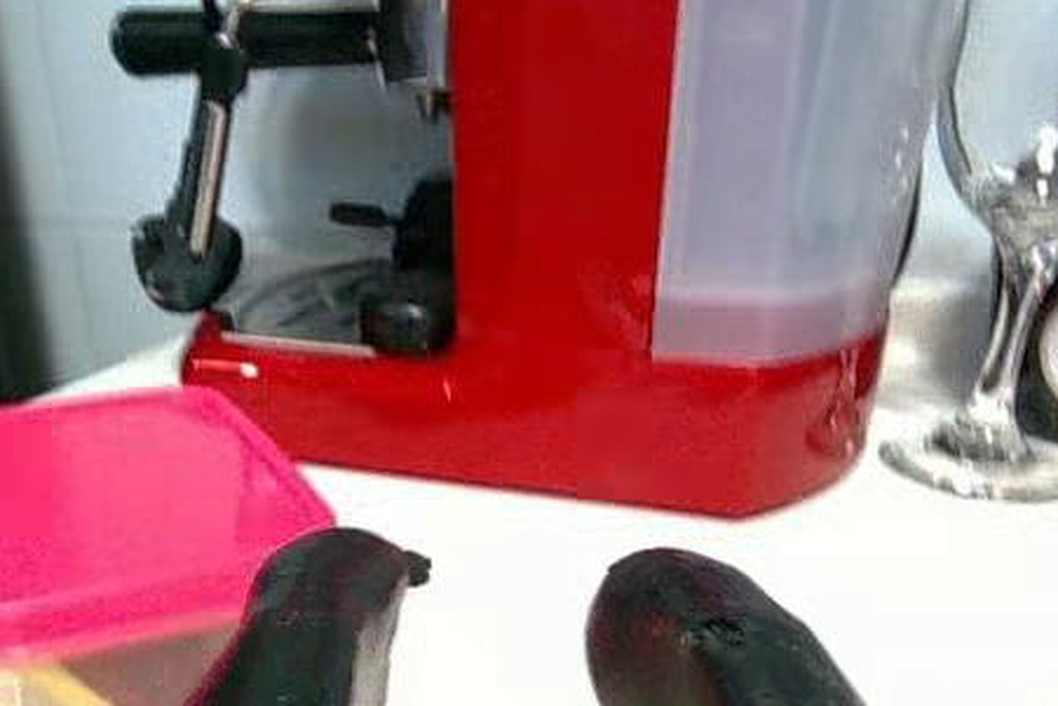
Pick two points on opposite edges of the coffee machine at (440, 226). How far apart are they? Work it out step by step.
Physical size ≈ 30.1 cm
Edges: (139, 226), (906, 226)
Apparent size = 906 - 139 = 767 px
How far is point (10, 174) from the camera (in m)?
0.656
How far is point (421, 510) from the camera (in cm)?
32.9
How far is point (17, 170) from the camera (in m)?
0.655
